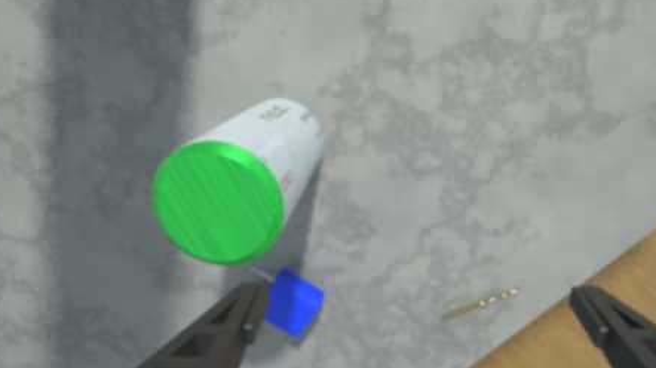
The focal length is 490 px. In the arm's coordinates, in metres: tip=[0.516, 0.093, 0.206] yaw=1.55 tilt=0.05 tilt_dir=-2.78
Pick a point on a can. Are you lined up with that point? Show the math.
Can: pixel (238, 183)
Going straight down, the gripper lands at: (401, 126)
Offset right in the image ~ -0.065 m
Offset up in the image ~ 0.002 m
Image right, in the arm's axes = (cos(yaw), sin(yaw)) = (cos(1.55), sin(1.55)) = (0.021, 1.000)
Image up, in the arm's axes = (-sin(yaw), cos(yaw)) = (-1.000, 0.021)
Move = offset right * image right + offset up * image up = -0.065 * (0.021, 1.000) + 0.002 * (-1.000, 0.021) = (-0.003, -0.065) m
New position = tip + move = (0.516, 0.093) + (-0.003, -0.065) = (0.513, 0.028) m
Distance to move = sqrt((-0.003)**2 + (-0.065)**2) = 0.065 m
Lined up (within 0.02 m)? 0.065 >= 0.02, so no
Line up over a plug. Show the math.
Plug: pixel (290, 300)
Going straight down, the gripper lands at: (401, 126)
Offset right in the image ~ -0.073 m
Offset up in the image ~ -0.115 m
Image right, in the arm's axes = (cos(yaw), sin(yaw)) = (cos(1.55), sin(1.55)) = (0.021, 1.000)
Image up, in the arm's axes = (-sin(yaw), cos(yaw)) = (-1.000, 0.021)
Move = offset right * image right + offset up * image up = -0.073 * (0.021, 1.000) + (-0.115) * (-1.000, 0.021) = (0.113, -0.075) m
New position = tip + move = (0.516, 0.093) + (0.113, -0.075) = (0.629, 0.018) m
Distance to move = sqrt(0.113**2 + (-0.075)**2) = 0.136 m
Lined up already (within 0.02 m)? 0.136 >= 0.02, so no
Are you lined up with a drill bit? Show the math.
Drill bit: pixel (481, 301)
Going straight down, the gripper lands at: (401, 126)
Offset right in the image ~ 0.062 m
Offset up in the image ~ -0.126 m
Image right, in the arm's axes = (cos(yaw), sin(yaw)) = (cos(1.55), sin(1.55)) = (0.021, 1.000)
Image up, in the arm's axes = (-sin(yaw), cos(yaw)) = (-1.000, 0.021)
Move = offset right * image right + offset up * image up = 0.062 * (0.021, 1.000) + (-0.126) * (-1.000, 0.021) = (0.127, 0.059) m
New position = tip + move = (0.516, 0.093) + (0.127, 0.059) = (0.643, 0.152) m
Distance to move = sqrt(0.127**2 + 0.059**2) = 0.140 m
Lined up (within 0.02 m)? 0.140 >= 0.02, so no
